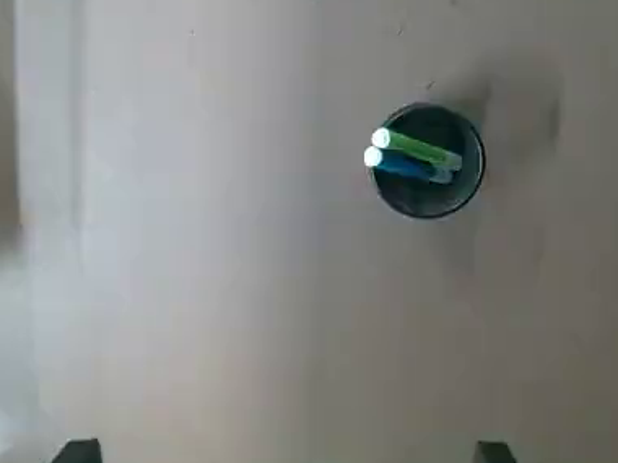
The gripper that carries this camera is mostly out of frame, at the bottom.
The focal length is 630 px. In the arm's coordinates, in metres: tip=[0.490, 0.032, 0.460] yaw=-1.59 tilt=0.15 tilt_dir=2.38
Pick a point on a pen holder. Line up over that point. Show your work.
Pen holder: at (474, 179)
Going straight down, the gripper lands at: (369, 176)
Offset right in the picture ~ 0.091 m
Offset up in the picture ~ 0.007 m
Picture right, in the arm's axes = (cos(yaw), sin(yaw)) = (cos(-1.59), sin(-1.59)) = (-0.019, -1.000)
Picture up, in the arm's axes = (-sin(yaw), cos(yaw)) = (1.000, -0.019)
Move = offset right * picture right + offset up * picture up = 0.091 * (-0.019, -1.000) + 0.007 * (1.000, -0.019) = (0.005, -0.091) m
New position = tip + move = (0.490, 0.032) + (0.005, -0.091) = (0.495, -0.059) m
Length of the move = sqrt(0.005**2 + (-0.091)**2) = 0.091 m
Lined up already (within 0.02 m)? 0.091 >= 0.02, so no
